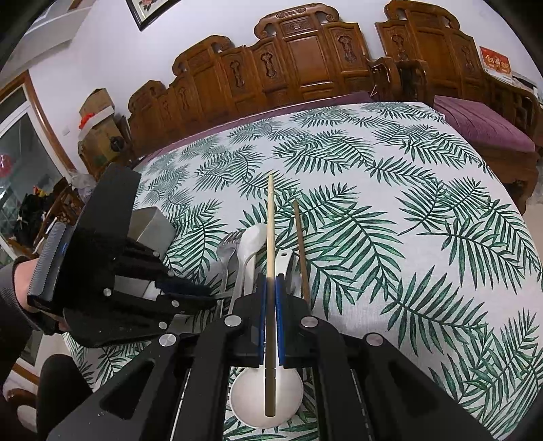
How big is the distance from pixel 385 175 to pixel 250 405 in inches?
12.04

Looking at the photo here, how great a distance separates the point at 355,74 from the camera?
0.85 metres

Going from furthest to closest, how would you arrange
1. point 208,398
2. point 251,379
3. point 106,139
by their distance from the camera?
point 106,139, point 251,379, point 208,398

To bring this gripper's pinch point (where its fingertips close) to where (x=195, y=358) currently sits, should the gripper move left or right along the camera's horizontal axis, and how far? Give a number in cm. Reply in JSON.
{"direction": "left", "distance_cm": 2.6}

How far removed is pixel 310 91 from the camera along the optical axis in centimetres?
100.7

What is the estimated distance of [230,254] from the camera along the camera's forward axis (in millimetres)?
249

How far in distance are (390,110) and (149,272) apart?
59.7cm

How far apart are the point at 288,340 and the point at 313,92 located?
127.1 centimetres

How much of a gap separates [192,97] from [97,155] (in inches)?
44.57

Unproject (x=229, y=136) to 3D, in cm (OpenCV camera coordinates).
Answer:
(-12.8, -29.0, 60.3)

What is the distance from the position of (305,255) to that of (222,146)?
466 millimetres

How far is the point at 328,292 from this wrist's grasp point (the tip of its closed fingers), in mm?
73

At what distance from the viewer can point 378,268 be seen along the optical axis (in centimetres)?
17.5

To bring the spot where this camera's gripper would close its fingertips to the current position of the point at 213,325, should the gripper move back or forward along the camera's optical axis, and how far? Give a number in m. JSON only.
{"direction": "back", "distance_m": 0.054}

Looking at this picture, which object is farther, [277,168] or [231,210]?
[277,168]

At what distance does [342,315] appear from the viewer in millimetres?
158

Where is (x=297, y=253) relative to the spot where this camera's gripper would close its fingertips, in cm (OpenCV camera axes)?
(2.8, -1.0, 9.1)

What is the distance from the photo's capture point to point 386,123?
0.36m

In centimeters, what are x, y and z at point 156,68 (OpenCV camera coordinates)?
(-93.7, -132.3, 114.3)

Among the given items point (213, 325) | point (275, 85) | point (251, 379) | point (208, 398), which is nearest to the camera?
point (208, 398)

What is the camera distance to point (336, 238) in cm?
21.5

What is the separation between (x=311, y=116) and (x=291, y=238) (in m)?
0.43

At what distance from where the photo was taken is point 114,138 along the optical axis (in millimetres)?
1419

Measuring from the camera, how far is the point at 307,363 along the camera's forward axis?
0.221 feet

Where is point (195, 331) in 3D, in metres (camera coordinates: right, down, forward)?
(-0.078, 0.108, 0.191)

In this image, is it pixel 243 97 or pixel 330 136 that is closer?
pixel 330 136

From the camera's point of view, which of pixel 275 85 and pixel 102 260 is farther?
pixel 275 85
